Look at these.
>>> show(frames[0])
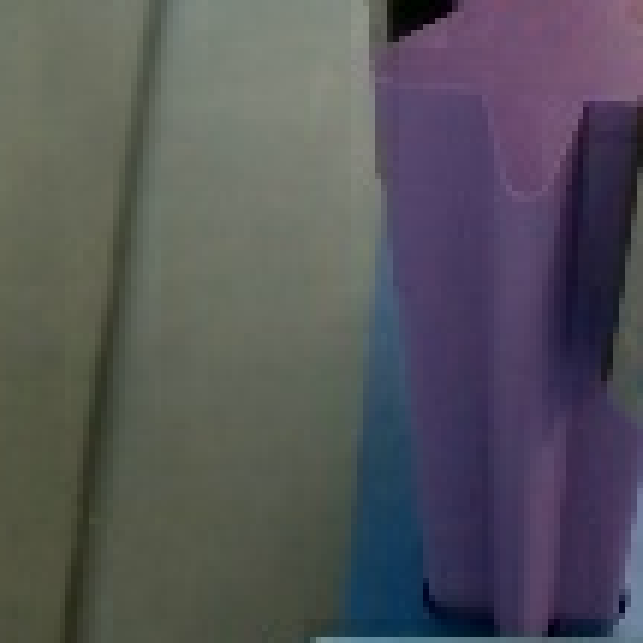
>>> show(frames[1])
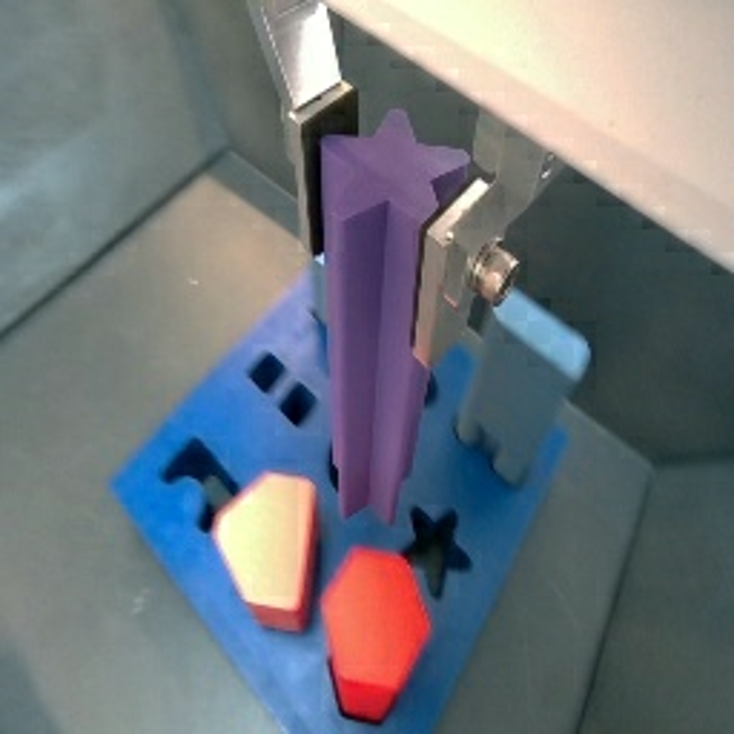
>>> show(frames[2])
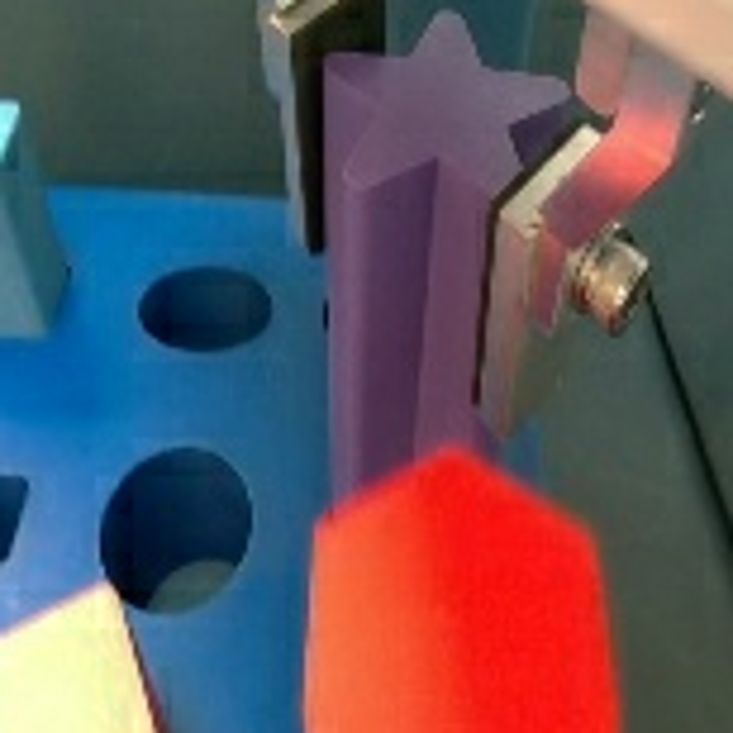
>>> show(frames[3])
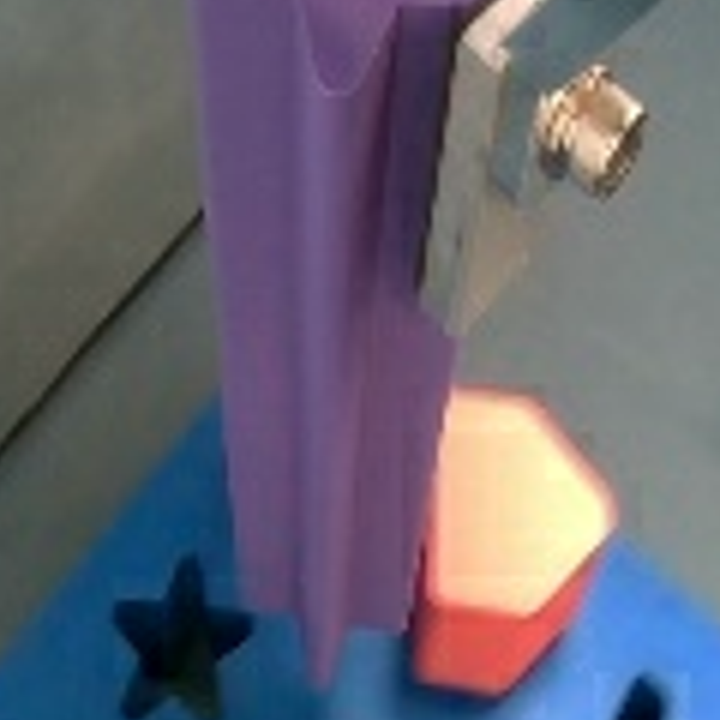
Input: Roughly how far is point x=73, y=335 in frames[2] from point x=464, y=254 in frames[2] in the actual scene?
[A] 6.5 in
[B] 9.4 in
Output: A
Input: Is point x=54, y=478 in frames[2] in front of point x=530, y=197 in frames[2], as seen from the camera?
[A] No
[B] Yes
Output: A
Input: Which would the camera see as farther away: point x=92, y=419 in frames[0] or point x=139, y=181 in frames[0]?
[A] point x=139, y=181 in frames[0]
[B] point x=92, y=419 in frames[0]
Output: A
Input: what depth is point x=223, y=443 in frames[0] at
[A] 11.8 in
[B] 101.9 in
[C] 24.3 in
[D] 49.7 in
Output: A
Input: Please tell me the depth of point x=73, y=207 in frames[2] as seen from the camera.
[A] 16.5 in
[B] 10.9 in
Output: B
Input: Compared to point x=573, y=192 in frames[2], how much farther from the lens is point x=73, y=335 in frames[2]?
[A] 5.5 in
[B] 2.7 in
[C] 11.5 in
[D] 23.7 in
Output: A
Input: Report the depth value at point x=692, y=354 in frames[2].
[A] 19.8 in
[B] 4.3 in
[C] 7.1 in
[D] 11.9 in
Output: D
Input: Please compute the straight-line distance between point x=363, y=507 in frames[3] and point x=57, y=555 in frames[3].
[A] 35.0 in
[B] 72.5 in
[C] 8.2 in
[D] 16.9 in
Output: C
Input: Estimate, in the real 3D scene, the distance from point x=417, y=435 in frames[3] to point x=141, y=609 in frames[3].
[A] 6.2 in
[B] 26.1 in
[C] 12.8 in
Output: A
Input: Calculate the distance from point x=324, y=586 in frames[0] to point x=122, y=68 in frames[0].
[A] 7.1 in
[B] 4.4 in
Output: A
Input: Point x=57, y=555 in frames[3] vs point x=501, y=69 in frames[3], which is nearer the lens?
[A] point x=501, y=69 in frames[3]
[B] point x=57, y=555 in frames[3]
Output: A
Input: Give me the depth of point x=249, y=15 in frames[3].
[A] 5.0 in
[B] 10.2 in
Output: A
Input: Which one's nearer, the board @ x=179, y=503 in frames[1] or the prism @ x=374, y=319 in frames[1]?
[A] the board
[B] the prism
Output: B
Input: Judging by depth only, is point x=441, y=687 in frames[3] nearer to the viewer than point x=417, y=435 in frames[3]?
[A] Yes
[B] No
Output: B
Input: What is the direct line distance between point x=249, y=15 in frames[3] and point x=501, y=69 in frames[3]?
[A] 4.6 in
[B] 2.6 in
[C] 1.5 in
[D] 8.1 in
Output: C
